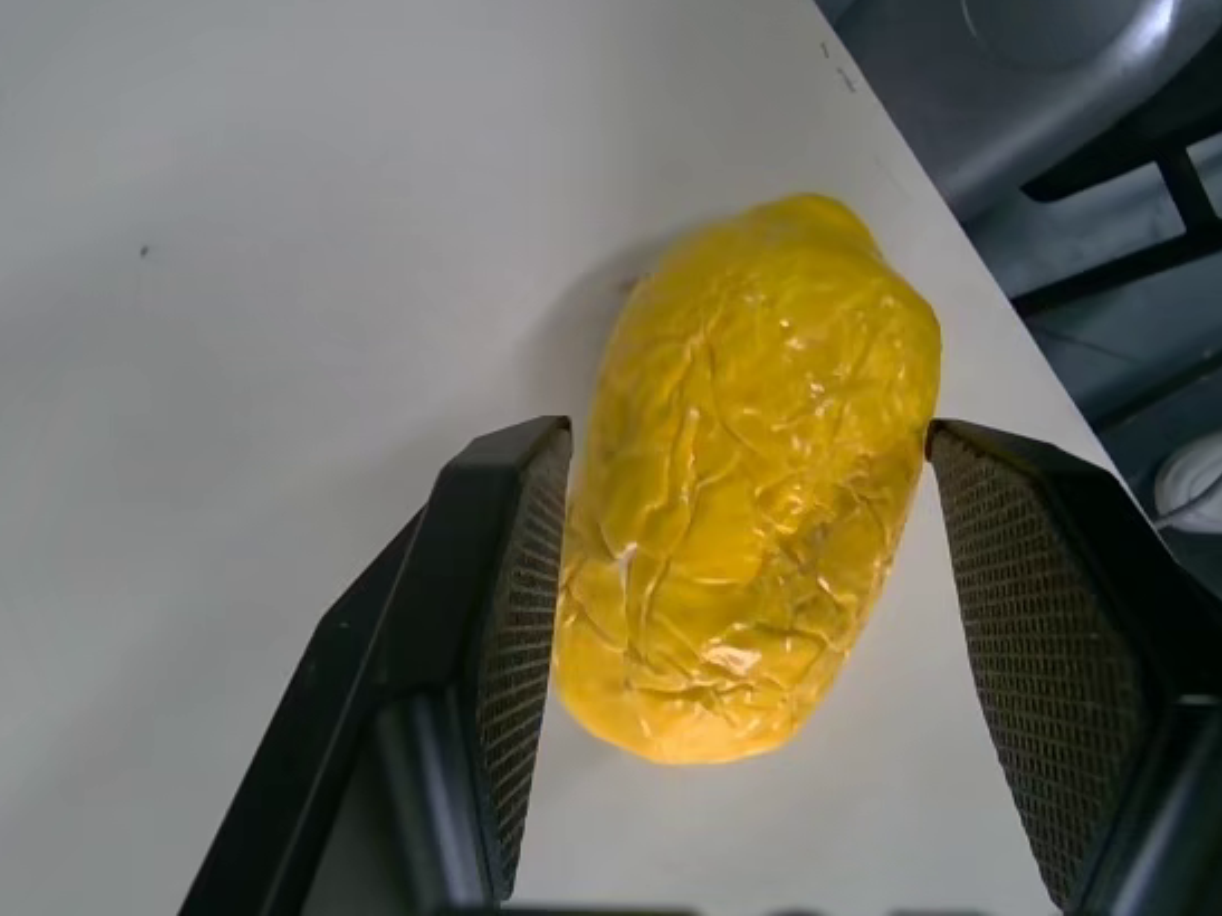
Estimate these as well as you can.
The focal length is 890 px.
1. Give your best guess for how wide the lemon is. (Unit: metres)
0.041 metres
2. If I'm looking through this camera, how far away is the lemon in metres?
0.100 metres
3. What's the span of the lemon along its longest direction in metres?
0.073 metres
